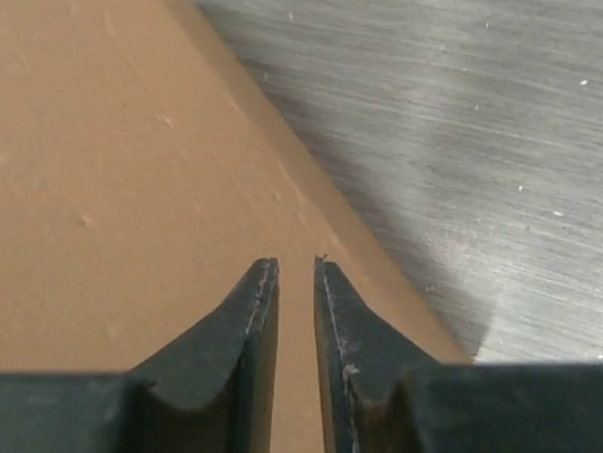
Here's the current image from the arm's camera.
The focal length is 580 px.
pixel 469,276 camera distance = 31 centimeters
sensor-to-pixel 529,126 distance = 28 centimeters
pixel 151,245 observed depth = 22 centimeters
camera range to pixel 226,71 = 29 centimeters
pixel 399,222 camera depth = 32 centimeters
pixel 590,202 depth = 28 centimeters
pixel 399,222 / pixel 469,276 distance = 5 centimeters
